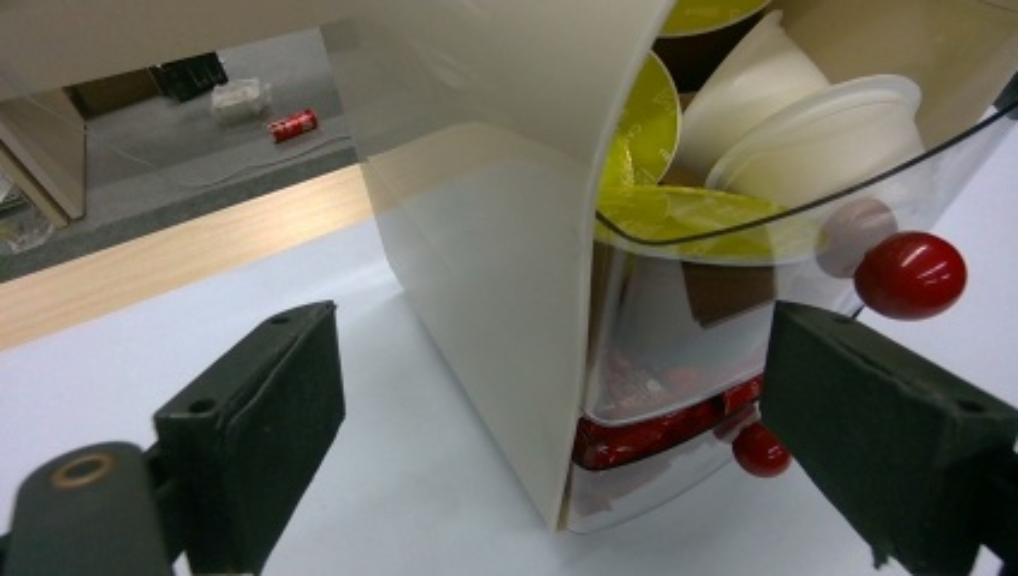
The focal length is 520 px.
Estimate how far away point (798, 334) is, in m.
0.083
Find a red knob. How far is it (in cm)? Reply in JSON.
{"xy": [911, 272], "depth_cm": 9.7}
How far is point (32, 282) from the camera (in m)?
0.331
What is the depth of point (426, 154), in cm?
13.1
